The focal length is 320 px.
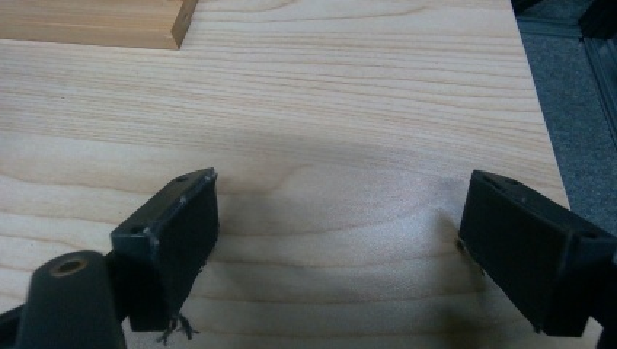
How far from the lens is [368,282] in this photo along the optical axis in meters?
0.10

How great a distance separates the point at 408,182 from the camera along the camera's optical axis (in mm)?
111

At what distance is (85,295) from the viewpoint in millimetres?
51

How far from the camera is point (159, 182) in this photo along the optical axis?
11.2cm

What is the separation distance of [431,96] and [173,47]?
0.11 metres

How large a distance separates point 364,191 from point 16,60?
16.2 cm

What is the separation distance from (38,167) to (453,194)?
14.9 centimetres

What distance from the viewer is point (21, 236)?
10.2cm

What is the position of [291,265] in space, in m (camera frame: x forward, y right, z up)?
(0.098, -0.005, -0.028)

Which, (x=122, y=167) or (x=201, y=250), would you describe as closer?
(x=201, y=250)

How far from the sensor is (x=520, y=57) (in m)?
0.14

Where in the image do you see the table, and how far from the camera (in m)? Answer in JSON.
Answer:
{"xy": [328, 93], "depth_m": 0.130}

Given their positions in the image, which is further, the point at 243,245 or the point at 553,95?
the point at 553,95

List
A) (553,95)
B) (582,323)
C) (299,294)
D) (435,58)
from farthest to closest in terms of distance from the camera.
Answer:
1. (553,95)
2. (435,58)
3. (299,294)
4. (582,323)

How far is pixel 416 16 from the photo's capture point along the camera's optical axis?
15.3 cm

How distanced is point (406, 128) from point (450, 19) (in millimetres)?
71

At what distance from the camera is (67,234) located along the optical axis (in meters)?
0.10

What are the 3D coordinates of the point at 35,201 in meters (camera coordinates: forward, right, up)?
(0.108, -0.094, -0.009)
